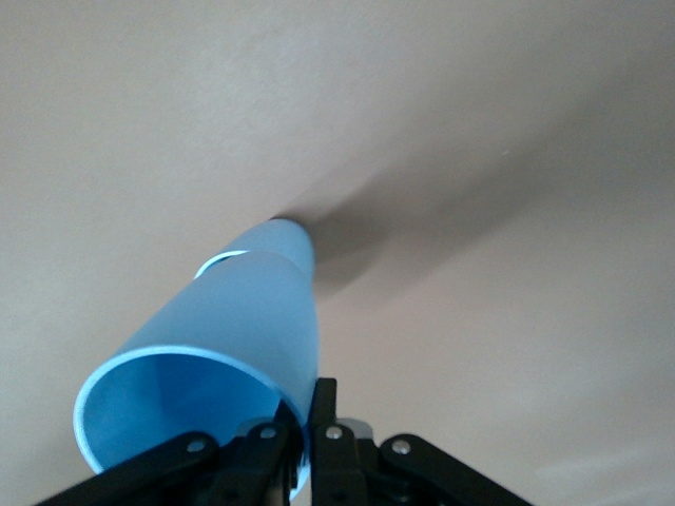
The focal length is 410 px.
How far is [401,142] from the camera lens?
1.061ft

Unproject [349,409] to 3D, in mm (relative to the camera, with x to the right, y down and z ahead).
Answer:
(10, 167, 439)

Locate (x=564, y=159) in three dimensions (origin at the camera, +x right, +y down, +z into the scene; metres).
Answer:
(0.175, -0.074, 0.315)

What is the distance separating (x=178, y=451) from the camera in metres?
0.107

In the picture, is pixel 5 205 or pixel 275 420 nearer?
pixel 275 420

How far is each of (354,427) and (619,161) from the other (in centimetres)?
30.6

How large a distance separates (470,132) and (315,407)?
10.09 inches

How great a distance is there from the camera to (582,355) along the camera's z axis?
0.382m

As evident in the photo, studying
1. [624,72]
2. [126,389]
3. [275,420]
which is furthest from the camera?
[624,72]

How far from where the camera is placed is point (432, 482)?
9.6cm

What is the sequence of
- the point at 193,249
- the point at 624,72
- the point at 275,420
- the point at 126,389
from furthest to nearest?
the point at 193,249 > the point at 624,72 > the point at 126,389 > the point at 275,420

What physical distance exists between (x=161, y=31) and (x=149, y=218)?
0.157 metres

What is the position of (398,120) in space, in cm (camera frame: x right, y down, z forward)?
(4.5, -10.4, 31.7)

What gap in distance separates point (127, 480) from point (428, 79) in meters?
0.301

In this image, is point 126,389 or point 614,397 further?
point 614,397

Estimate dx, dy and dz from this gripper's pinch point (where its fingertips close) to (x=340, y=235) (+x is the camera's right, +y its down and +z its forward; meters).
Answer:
(0.011, -0.076, 0.196)

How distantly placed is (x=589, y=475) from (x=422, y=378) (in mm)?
222

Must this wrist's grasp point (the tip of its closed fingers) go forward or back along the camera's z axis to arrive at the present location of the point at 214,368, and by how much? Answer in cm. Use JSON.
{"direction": "forward", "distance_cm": 3.4}

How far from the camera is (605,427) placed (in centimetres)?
41.2

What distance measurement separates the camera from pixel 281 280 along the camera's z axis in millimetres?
172

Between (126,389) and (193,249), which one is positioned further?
(193,249)

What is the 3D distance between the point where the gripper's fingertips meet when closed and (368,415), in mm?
302

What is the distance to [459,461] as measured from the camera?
0.341 ft

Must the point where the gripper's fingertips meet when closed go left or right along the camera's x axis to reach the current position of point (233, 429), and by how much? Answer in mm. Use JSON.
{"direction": "left", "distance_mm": 34}

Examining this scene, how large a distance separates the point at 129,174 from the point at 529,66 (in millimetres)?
336

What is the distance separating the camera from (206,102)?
0.327 metres

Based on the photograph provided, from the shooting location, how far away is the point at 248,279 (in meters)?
0.159
